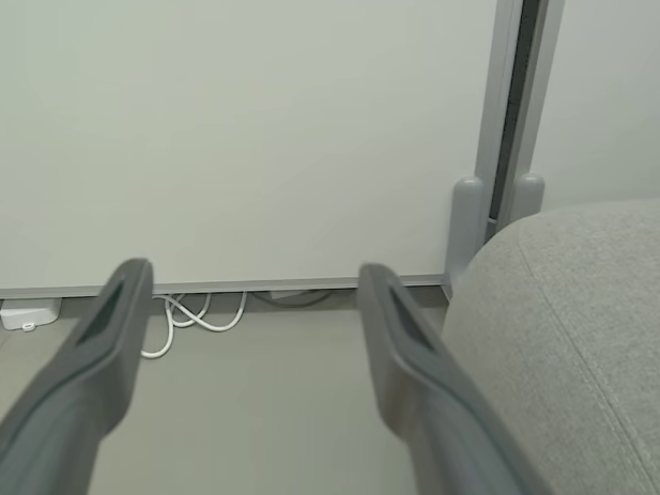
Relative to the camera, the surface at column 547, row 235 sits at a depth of 42.9 centimetres.
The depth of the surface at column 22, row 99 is 64.7 centimetres.
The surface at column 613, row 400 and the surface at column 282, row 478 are 43.5 centimetres apart.
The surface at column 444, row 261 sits 82.3 centimetres from the camera.
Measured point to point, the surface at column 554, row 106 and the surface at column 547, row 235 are 34.6 centimetres apart.
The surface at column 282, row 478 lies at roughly 62.0 centimetres from the camera.
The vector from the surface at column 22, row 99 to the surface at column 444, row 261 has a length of 64.2 centimetres.
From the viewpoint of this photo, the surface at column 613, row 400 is 29.0 centimetres away.
